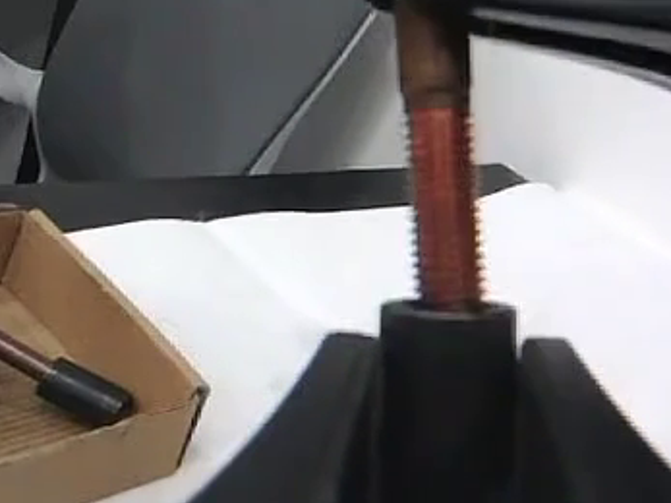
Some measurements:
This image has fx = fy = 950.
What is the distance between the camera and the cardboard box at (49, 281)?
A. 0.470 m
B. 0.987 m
A. 0.470 m
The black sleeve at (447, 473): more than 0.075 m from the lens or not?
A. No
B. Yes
B. Yes
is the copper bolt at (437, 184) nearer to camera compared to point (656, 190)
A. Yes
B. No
A. Yes
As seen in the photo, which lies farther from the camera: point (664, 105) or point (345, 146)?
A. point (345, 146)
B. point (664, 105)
A. point (345, 146)
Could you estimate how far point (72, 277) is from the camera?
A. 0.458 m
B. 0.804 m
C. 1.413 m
A. 0.458 m
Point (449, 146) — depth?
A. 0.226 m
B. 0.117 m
B. 0.117 m
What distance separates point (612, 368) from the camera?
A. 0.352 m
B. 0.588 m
B. 0.588 m
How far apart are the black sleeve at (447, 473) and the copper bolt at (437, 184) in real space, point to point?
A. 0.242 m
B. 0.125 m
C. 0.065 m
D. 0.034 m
D. 0.034 m
